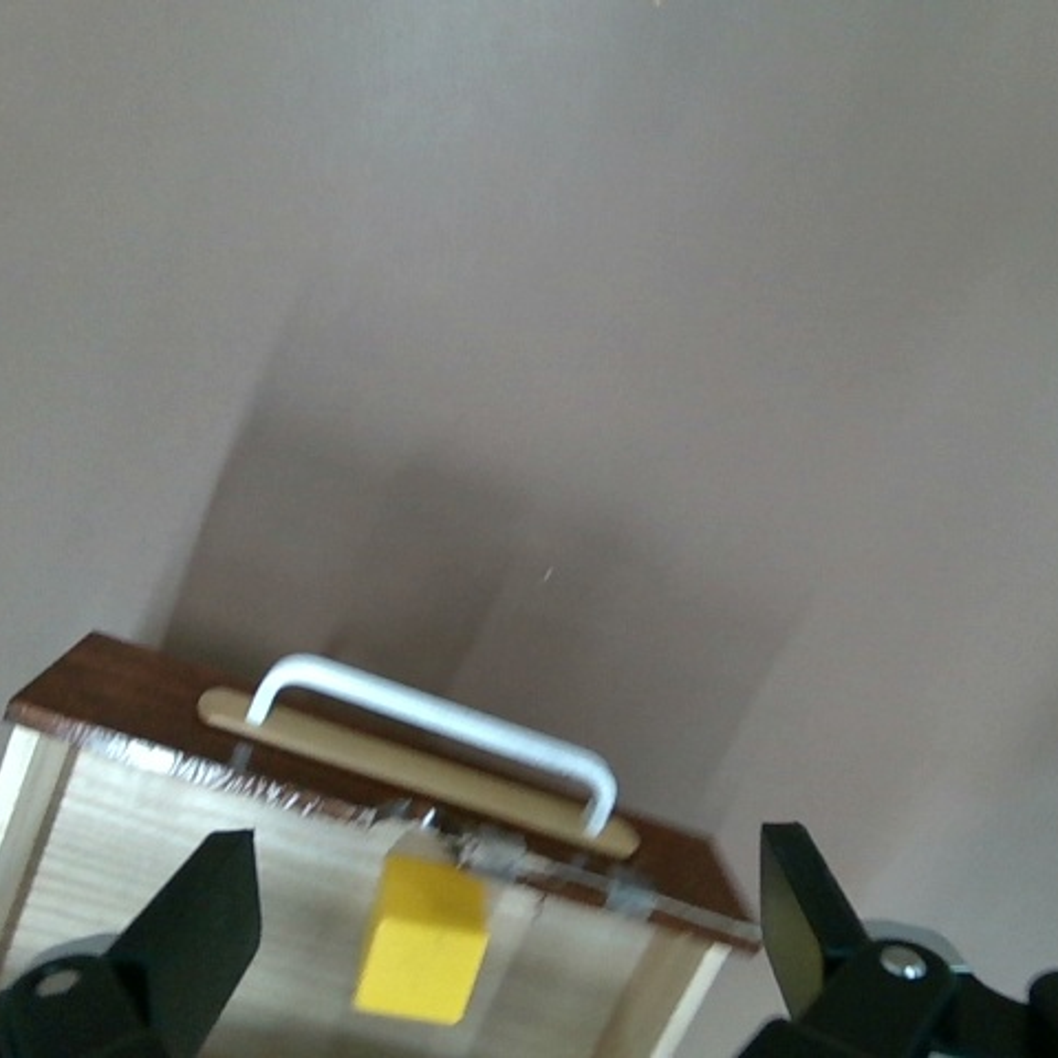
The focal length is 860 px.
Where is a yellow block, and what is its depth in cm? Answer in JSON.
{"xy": [426, 935], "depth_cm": 36.9}
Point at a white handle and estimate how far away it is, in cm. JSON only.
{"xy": [413, 706], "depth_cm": 36.6}
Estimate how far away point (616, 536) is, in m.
0.510
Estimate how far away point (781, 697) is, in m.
0.555
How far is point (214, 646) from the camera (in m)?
0.501
